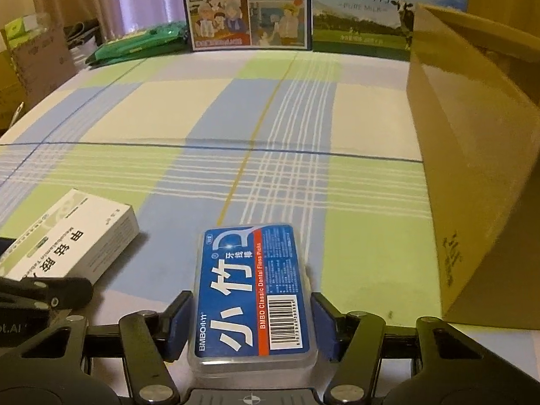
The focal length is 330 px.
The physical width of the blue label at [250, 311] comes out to 4.4 centimeters.
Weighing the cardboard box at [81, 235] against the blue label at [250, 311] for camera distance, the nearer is the blue label.
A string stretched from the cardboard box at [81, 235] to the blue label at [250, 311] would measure 13.4 centimeters.
